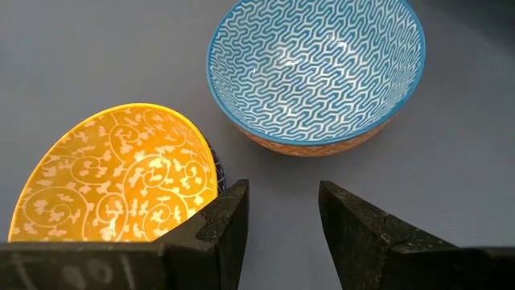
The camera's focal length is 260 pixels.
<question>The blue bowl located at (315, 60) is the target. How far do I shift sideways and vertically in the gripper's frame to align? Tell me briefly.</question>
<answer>It's 30 millimetres to the right and 47 millimetres up.</answer>
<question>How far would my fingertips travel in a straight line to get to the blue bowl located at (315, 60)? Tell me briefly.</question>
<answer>Approximately 119 millimetres.</answer>
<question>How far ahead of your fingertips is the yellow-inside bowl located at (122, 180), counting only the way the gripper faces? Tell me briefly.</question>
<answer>Something like 65 millimetres.</answer>
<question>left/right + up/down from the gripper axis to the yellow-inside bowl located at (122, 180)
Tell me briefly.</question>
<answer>Move 107 millimetres to the left and 30 millimetres down.</answer>
